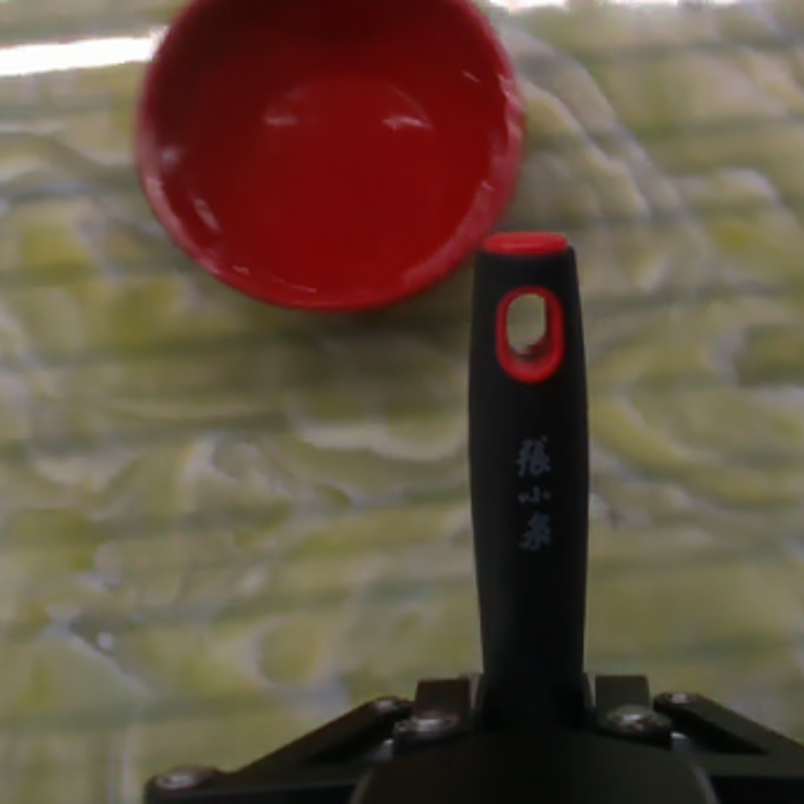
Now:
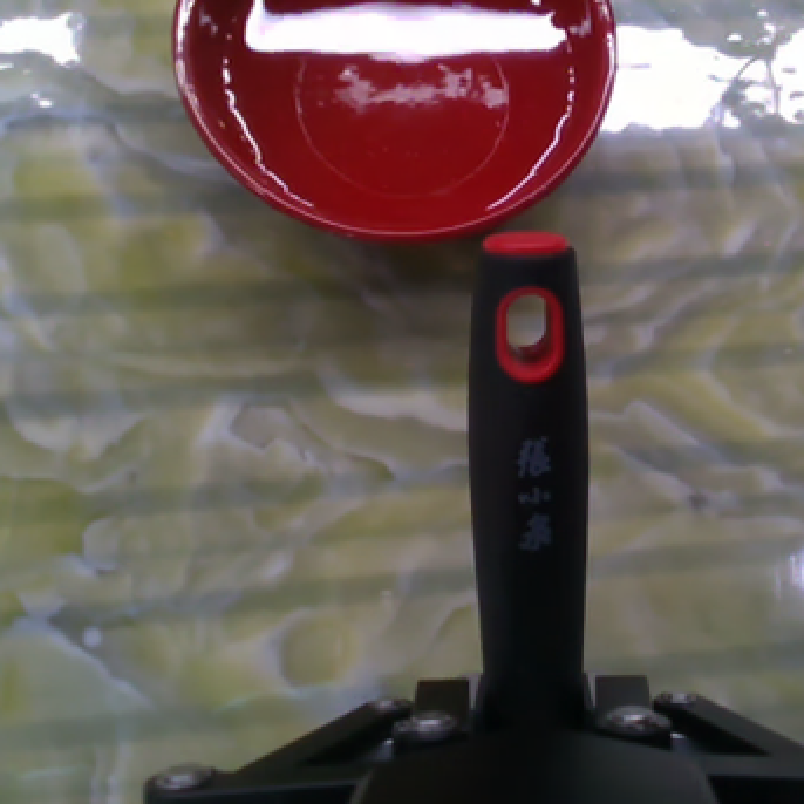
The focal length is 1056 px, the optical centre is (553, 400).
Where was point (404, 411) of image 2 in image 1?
[360, 444]
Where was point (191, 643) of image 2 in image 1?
[184, 644]
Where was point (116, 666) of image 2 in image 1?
[124, 664]
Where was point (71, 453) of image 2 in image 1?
[81, 486]
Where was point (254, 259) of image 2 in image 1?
[227, 311]
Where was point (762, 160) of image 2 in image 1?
[675, 200]
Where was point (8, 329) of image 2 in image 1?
[22, 381]
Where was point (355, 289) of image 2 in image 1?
[313, 336]
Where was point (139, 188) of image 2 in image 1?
[124, 253]
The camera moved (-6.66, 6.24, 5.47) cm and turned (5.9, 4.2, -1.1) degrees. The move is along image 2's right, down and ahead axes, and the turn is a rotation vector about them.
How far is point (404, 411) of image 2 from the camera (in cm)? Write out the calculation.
In image 1: (360, 444)
Lens distortion: small
Corrected for the turn = (360, 444) rotated by (-5.9, -4.2, 1.1) degrees = (275, 551)
Parallax in y = 551 - 411 = 140 px
Pixels from centre = 551 - 400 = 151 px
Depth = (focal length · move down - pixels from centre · move ahead) / parallax = (1056 · 6.24 - 151 · 5.47) / 140 = (6589.44 - 825.97) / 140 = 5763.47 / 140 = 41.2 cm
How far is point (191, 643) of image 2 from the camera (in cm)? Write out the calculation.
In image 1: (184, 644)
Lens distortion: small
Corrected for the turn = (184, 644) rotated by (-5.9, -4.2, 1.1) degrees = (76, 763)
Parallax in y = 763 - 643 = 120 px
Pixels from centre = 763 - 400 = 363 px
Depth = (focal length · move down - pixels from centre · move ahead) / parallax = (1056 · 6.24 - 363 · 5.47) / 120 = (6589.44 - 1985.61) / 120 = 4603.83 / 120 = 38.4 cm
